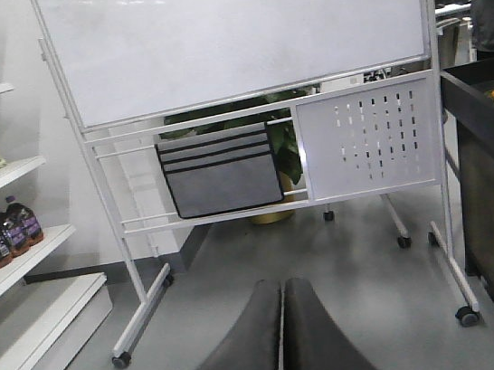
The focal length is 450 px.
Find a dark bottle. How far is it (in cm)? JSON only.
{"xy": [16, 210], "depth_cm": 168.5}
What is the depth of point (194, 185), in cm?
158.6
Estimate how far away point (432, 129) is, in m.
1.449
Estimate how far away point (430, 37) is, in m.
1.340
